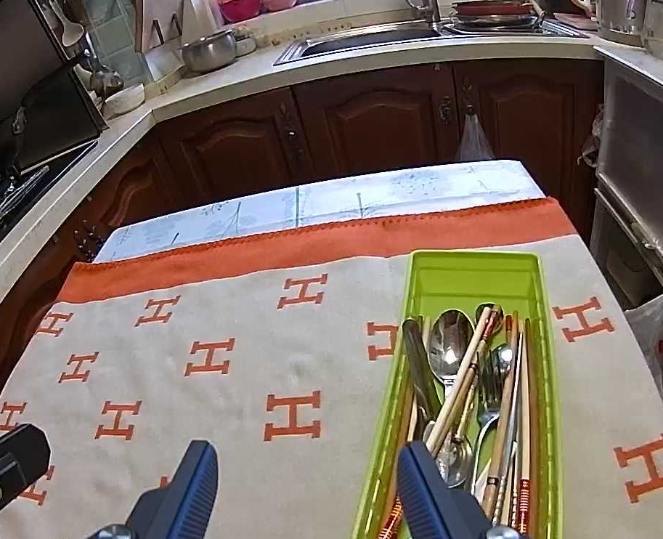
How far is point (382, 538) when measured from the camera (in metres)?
0.225

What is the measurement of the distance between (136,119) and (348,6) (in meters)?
0.814

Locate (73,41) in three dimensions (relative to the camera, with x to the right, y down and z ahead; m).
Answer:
(-0.688, -0.666, 0.964)

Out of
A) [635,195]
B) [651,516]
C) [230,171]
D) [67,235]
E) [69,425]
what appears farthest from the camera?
[230,171]

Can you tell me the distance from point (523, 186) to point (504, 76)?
0.511 m

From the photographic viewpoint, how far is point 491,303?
0.371 m

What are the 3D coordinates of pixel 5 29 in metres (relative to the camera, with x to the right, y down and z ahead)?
(-0.745, -0.613, 0.729)

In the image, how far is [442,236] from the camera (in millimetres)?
484

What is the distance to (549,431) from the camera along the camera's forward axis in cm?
25.0

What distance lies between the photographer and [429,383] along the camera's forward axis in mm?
307

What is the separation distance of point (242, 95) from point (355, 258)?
2.205 ft

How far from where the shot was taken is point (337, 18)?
132.4 cm

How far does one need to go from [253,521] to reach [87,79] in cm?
124.8

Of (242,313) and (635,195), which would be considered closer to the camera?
(242,313)

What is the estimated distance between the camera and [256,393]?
360mm

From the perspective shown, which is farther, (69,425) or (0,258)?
(0,258)

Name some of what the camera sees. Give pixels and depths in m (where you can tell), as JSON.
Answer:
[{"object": "green tray", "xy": [537, 301], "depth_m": 0.341}, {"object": "sink", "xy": [349, 43]}]

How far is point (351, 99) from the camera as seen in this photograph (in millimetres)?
976
